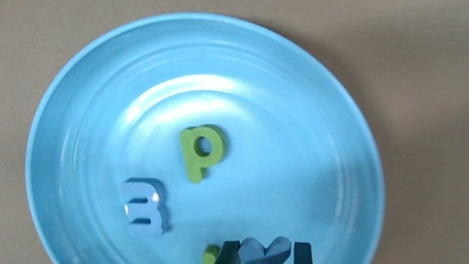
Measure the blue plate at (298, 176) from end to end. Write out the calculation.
Real span ≈ 19.1 cm
Endpoints: (26, 164), (375, 146)
Span in the image = √((375 − 26)² + (164 − 146)²) = 349 px
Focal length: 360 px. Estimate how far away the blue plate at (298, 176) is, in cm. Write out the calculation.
Depth = focal length × real span ÷ span in the image = 360 × 19.1 ÷ 349 = 19.7 cm
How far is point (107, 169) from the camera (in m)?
0.219
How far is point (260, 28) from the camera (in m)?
0.170
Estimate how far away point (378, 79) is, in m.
0.202
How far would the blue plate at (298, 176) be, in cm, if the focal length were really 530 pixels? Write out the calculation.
Depth = focal length × real span ÷ span in the image = 530 × 19.1 ÷ 349 = 29.0 cm
